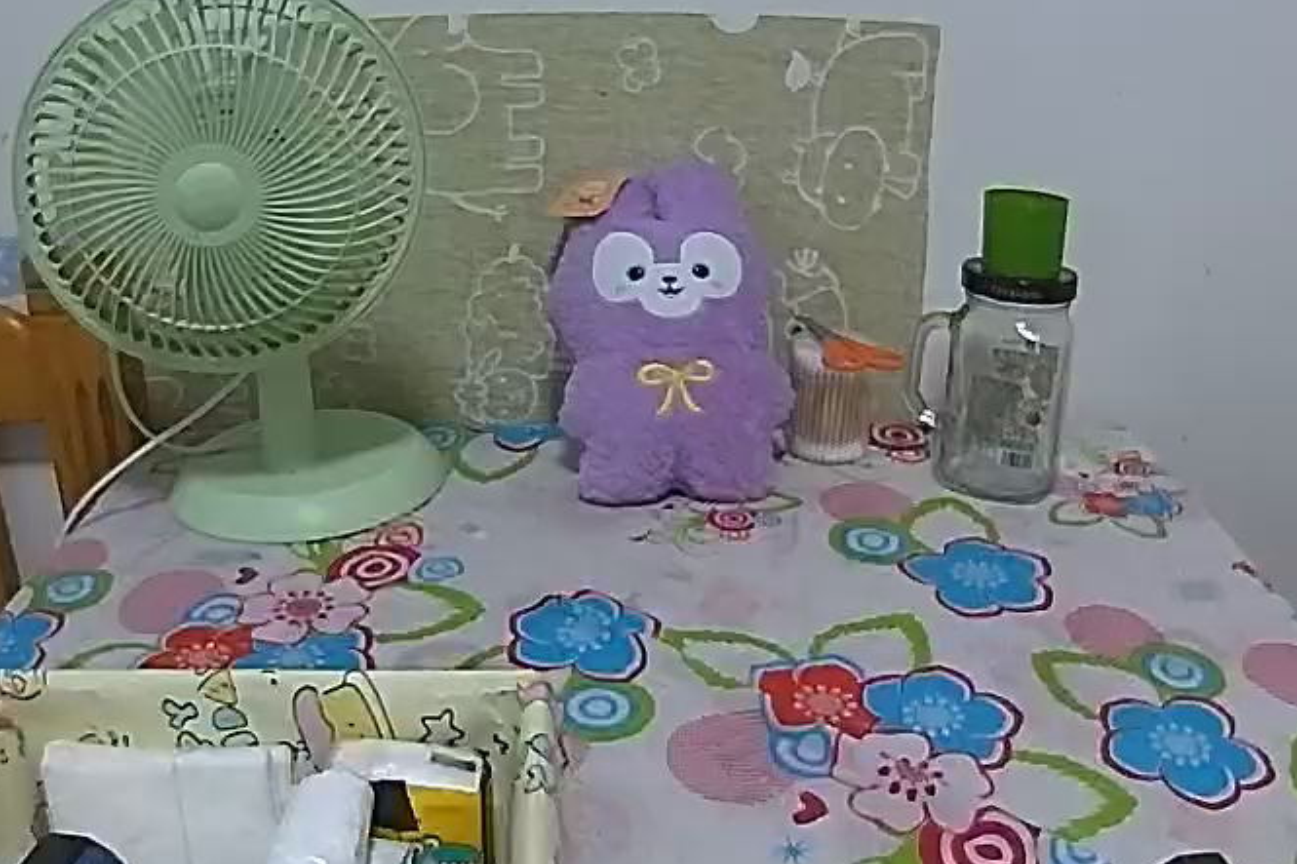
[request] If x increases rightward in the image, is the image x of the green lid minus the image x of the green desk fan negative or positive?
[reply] Positive
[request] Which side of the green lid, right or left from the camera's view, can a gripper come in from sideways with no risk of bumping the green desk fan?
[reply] Right
